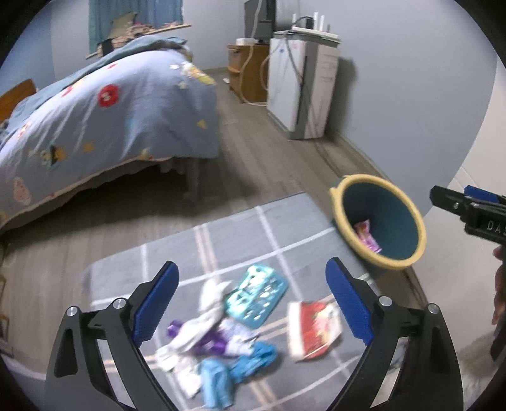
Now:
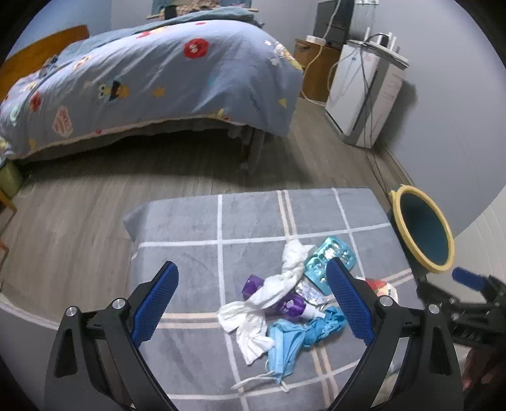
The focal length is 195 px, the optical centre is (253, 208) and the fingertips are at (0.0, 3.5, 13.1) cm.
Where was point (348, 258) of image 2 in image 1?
[277, 285]
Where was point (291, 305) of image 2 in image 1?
[211, 346]
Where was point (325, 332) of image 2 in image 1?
[248, 371]
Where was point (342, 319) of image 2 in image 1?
[268, 355]
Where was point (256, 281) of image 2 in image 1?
[174, 327]
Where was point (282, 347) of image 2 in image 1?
[210, 385]
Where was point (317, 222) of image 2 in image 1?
[239, 251]
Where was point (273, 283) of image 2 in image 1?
[190, 327]
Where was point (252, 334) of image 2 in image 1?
[186, 372]
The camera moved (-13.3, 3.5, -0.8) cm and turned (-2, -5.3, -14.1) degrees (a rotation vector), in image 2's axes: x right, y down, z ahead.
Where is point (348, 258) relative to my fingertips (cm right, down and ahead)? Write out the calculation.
Same point in image 1: (277, 285)
Lens distortion: too large to triangulate
Depth ≈ 30.7 cm
Right of the camera ≈ 16.8 cm
Down from the camera ≈ 8.7 cm
Offset = (right, down, depth) − fingertips = (16.8, 8.7, 30.7) − (0.0, 3.5, 13.1) = (16.8, 5.2, 17.6) cm
If I closed now, would that point be between the fingertips? no
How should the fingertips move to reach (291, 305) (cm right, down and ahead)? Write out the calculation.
Same point in image 1: (211, 346)
Lens distortion: too large to triangulate
Depth ≈ 23.6 cm
Right of the camera ≈ 5.1 cm
Down from the camera ≈ 13.0 cm
Offset = (right, down, depth) − fingertips = (5.1, 13.0, 23.6) − (0.0, 3.5, 13.1) = (5.1, 9.5, 10.5) cm
If I closed now, would that point be between the fingertips? no
